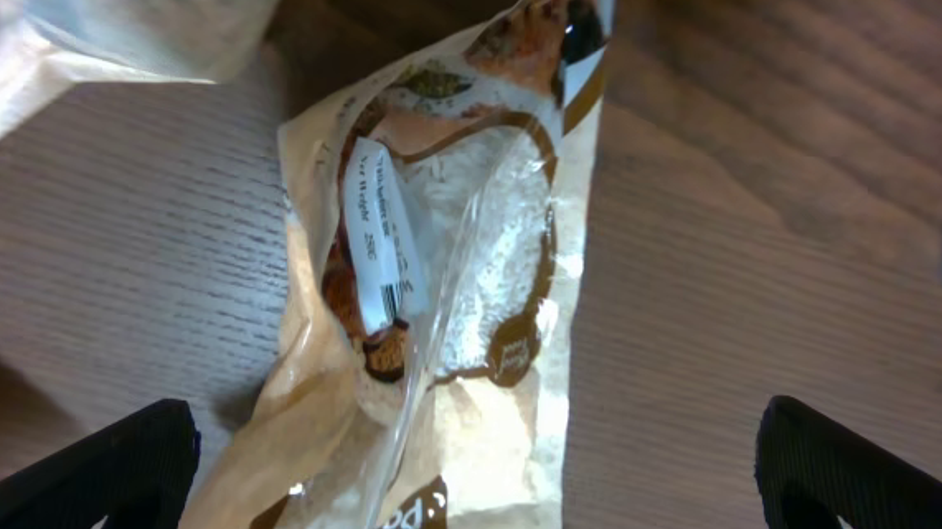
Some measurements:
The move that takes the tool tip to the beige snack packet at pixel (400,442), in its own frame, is 1.1 cm to the left, 2.4 cm down and 2.1 cm forward.
